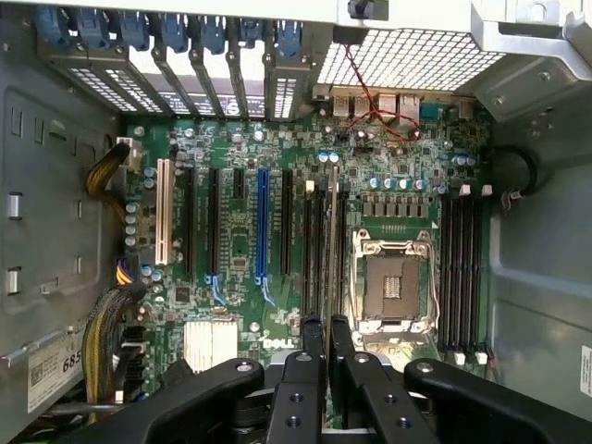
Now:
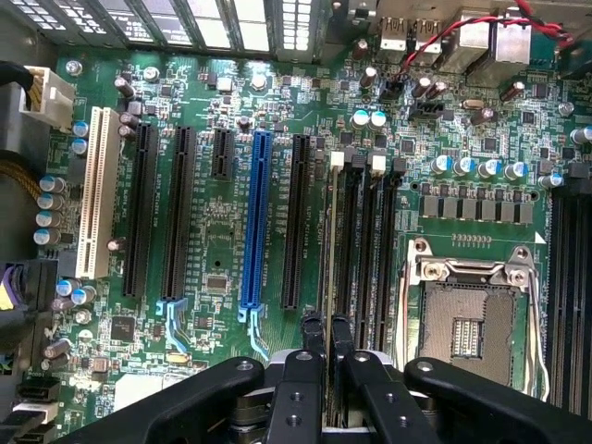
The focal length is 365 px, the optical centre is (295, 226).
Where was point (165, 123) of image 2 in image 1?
[200, 164]
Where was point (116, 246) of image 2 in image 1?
[178, 244]
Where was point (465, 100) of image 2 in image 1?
[387, 142]
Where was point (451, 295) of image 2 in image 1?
[382, 262]
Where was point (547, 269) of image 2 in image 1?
[439, 243]
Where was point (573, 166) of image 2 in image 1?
[452, 180]
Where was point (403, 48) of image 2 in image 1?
[347, 114]
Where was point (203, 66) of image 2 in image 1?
[222, 126]
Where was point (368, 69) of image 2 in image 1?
[327, 127]
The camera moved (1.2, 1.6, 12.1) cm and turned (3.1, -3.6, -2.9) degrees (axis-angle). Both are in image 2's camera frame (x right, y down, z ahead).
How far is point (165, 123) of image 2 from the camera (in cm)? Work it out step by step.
Match in image 1: (200, 164)
Lens distortion: small
Corrected for the turn = (200, 164) rotated by (-3.1, 3.6, 2.9) degrees = (227, 181)
Parallax in x = 227 - 165 = 62 px
Pixels from centre = 227 - 295 = -68 px
Depth = (focal length × move right - pixels from centre × move ahead) / parallax = (365 × 1.2 - (-68) × 12.1) / 62 = (438 - (-822.8)) / 62 = 1260.8 / 62 = 20.3 cm
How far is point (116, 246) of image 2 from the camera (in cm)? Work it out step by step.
Match in image 1: (178, 244)
Lens distortion: small
Corrected for the turn = (178, 244) rotated by (-3.1, 3.6, 2.9) degrees = (201, 258)
Parallax in x = 201 - 116 = 85 px
Pixels from centre = 201 - 295 = -94 px
Depth = (focal length × move right - pixels from centre × move ahead) / parallax = (365 × 1.2 - (-94) × 12.1) / 85 = (438 - (-1137.4)) / 85 = 1575.4 / 85 = 18.5 cm
